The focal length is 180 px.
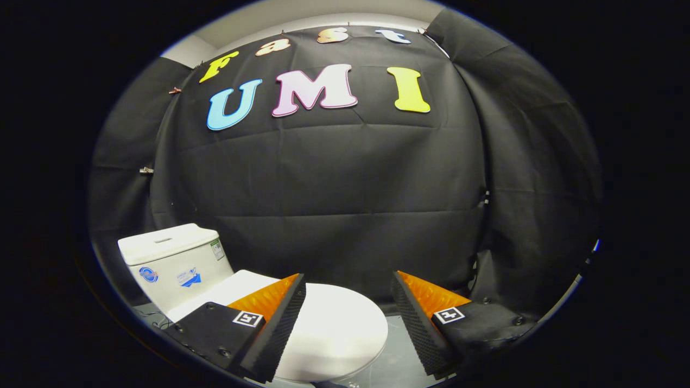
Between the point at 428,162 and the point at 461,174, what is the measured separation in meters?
0.170

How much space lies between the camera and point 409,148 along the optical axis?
25.74 inches

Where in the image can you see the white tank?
(173, 262)

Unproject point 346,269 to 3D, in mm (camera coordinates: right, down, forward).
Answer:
(5, 356, 668)

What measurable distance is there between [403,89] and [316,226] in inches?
30.42

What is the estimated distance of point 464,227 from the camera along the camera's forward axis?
25.79 inches

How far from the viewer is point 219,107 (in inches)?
25.49

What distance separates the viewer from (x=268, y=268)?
2.196ft

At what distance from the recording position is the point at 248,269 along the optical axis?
670 millimetres

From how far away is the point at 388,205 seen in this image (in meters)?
0.660

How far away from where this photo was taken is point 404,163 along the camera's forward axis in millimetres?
656

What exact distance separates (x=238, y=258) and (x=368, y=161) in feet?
2.490

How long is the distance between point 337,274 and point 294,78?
1.033m

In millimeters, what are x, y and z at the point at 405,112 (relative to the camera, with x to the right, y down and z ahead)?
(252, -397, 648)

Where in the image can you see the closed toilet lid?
(336,330)

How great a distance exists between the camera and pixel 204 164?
2.149ft
